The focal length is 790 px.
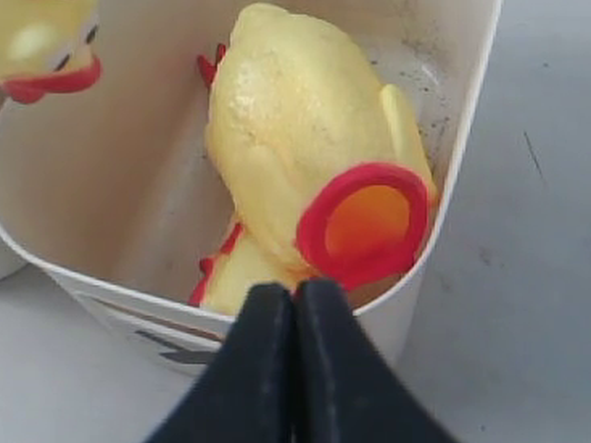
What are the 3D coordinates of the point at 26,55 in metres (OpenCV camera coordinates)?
(-0.075, -0.046, 0.218)

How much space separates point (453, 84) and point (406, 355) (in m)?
0.158

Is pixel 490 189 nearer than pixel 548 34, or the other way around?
pixel 490 189

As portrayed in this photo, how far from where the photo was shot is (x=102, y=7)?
1.159 feet

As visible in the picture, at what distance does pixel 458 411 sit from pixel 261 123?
0.552 ft

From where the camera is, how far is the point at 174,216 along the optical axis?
0.434 m

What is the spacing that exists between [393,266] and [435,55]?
0.210 m

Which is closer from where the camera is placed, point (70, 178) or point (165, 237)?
point (70, 178)

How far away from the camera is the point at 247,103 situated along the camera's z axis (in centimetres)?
31.6

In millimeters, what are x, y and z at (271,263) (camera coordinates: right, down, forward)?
(-10, 16, 318)

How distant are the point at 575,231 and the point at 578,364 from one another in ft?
0.228

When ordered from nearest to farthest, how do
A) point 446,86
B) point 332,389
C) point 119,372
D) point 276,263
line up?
1. point 332,389
2. point 276,263
3. point 119,372
4. point 446,86

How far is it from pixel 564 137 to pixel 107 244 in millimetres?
253

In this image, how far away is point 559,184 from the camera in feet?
1.402

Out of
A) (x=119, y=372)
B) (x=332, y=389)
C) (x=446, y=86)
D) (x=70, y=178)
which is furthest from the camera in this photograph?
(x=446, y=86)

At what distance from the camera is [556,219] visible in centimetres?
41.8

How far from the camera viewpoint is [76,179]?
0.361m

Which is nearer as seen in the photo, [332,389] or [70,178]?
[332,389]

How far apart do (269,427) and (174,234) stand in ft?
1.162

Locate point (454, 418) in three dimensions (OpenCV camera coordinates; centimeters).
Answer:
(7.3, 8.9, 37.9)

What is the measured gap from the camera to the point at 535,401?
1.244ft

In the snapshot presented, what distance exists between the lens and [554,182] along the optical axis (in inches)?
16.85

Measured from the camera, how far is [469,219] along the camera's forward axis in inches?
16.62
